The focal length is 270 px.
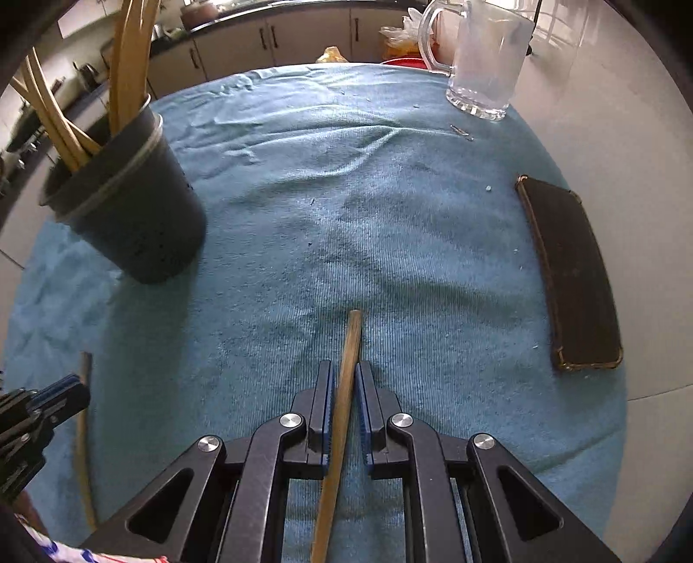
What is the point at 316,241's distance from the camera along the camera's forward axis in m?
0.157

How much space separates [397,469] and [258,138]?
0.841 ft

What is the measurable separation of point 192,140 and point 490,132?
0.317m

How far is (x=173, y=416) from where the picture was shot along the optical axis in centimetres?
11.8

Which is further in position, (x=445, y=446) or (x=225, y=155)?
(x=225, y=155)

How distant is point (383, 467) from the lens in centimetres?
6.4

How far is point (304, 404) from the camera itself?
0.292ft

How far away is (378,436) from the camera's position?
0.239ft

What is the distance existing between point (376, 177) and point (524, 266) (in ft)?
0.400

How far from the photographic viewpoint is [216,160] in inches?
7.60

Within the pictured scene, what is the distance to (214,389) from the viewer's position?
12.5 centimetres

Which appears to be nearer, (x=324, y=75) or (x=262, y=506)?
(x=262, y=506)

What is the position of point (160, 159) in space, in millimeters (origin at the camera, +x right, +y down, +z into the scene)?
(-93, -72, 99)

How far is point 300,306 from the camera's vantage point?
14.2 cm

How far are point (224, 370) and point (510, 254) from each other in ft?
0.626

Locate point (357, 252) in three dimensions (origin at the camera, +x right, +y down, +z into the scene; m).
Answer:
(0.009, -0.027, 0.153)

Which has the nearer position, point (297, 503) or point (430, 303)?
point (297, 503)
